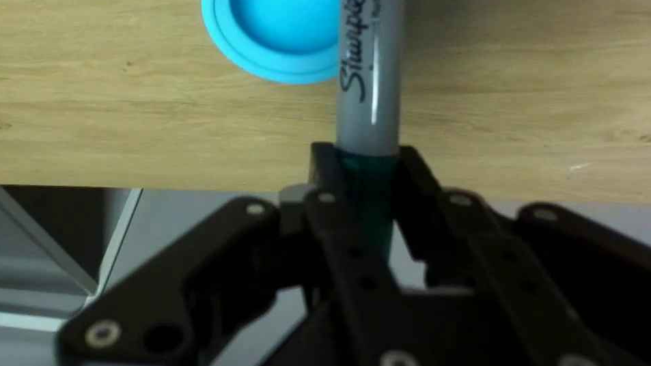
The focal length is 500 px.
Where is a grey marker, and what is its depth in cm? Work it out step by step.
Position in the image: (370, 35)
Edge pixels: (340, 19), (404, 21)
Apparent size = sqrt((404 - 340)^2 + (21 - 19)^2) = 64 px
Physical size: about 1.9 cm
Distance from the camera = focal length * physical size / apparent size = 500 * 1.9 / 64 = 14.8 cm
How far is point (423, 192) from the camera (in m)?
0.136
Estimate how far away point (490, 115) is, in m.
0.414
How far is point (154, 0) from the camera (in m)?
0.382
